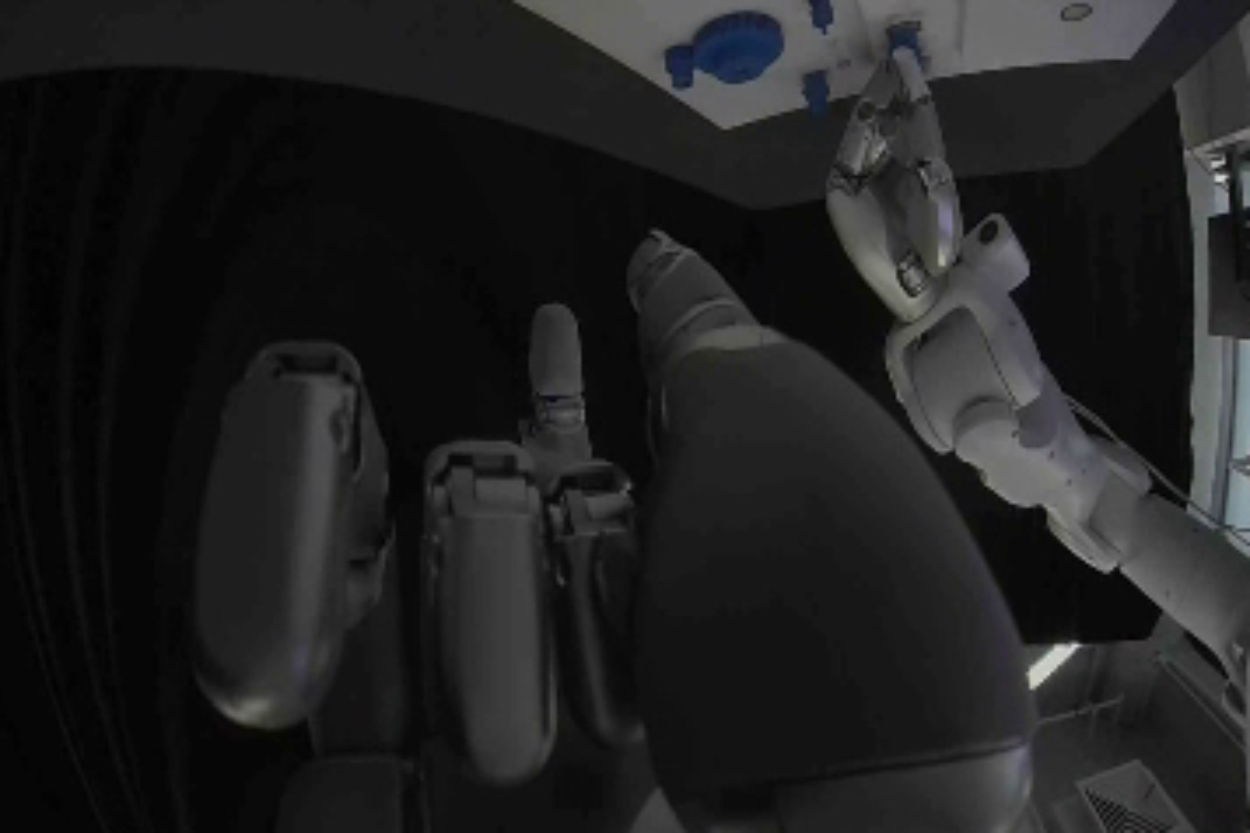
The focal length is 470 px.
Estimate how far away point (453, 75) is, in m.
0.279
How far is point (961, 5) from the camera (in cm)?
21.8
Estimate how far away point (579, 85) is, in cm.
33.1
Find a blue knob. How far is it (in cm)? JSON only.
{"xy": [740, 47], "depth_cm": 26.4}
